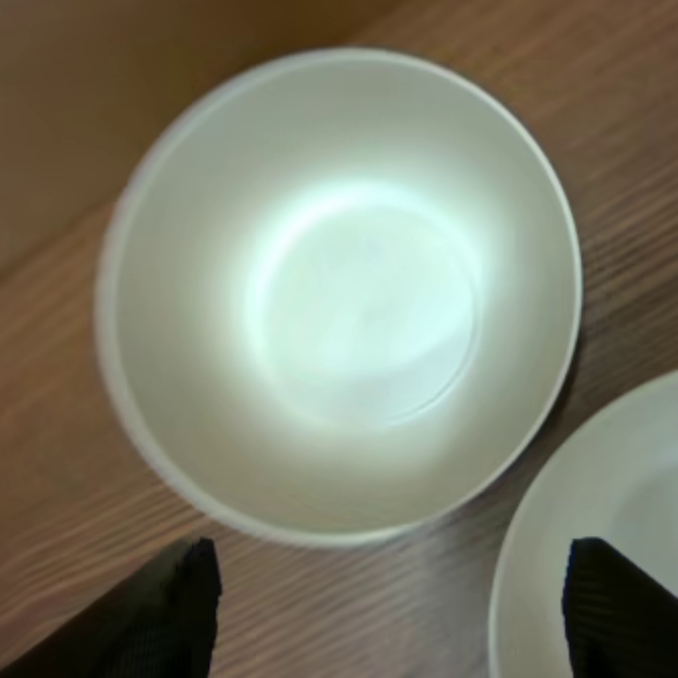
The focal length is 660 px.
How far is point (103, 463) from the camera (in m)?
0.30
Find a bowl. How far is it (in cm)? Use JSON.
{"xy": [337, 307], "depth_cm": 28.6}
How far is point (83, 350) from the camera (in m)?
0.31
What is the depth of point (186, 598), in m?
0.08
